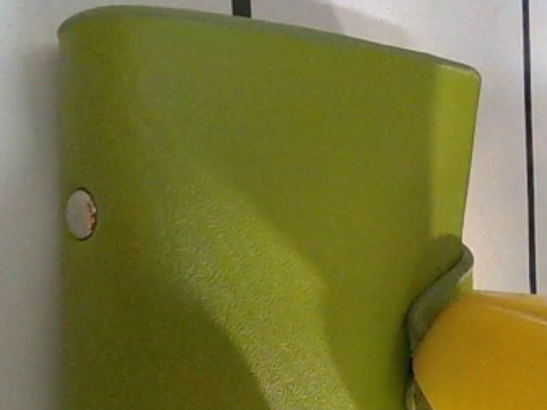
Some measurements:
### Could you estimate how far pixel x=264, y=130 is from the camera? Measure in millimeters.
Approximately 86 millimeters.

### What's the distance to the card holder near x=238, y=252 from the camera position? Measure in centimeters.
Approximately 8.5 centimeters.

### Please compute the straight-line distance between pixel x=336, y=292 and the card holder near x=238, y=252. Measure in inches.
Approximately 0.8 inches.

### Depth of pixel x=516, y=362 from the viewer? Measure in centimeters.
Approximately 9.0 centimeters.

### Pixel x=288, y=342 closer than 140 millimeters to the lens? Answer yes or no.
Yes.

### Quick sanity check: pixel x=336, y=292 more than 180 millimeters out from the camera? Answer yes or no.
No.

